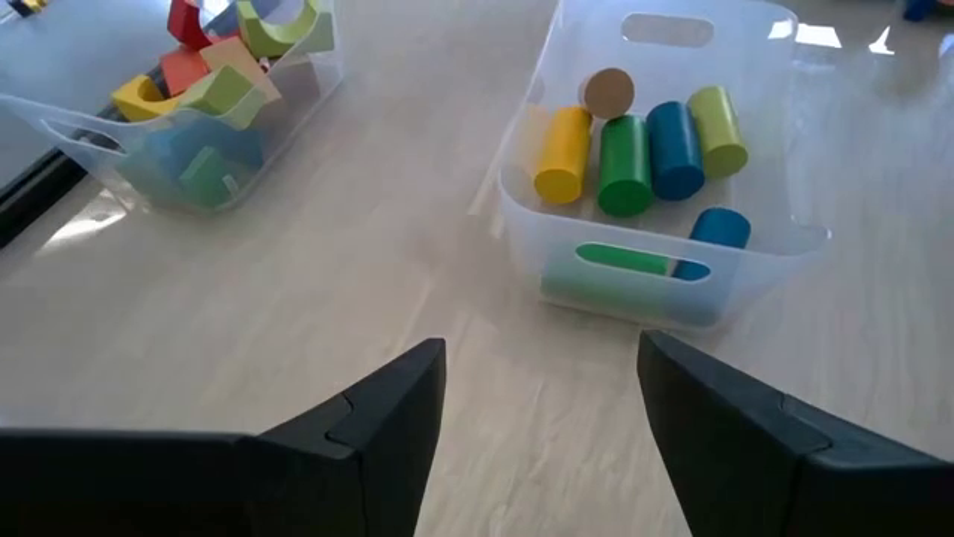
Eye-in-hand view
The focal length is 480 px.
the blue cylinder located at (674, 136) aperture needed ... 1.1 inches
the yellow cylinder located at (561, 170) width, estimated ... 1.1 inches
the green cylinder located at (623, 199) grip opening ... 1.1 inches
